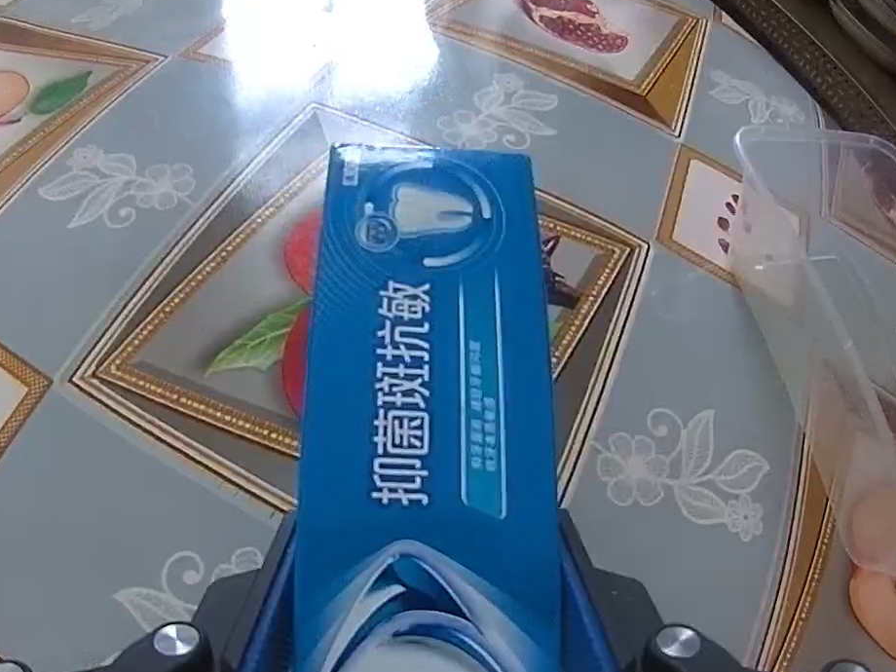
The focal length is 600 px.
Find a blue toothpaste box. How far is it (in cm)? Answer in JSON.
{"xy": [425, 556], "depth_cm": 9.7}
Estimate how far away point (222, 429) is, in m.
0.150
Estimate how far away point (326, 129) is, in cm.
20.2
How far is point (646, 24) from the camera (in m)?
0.269
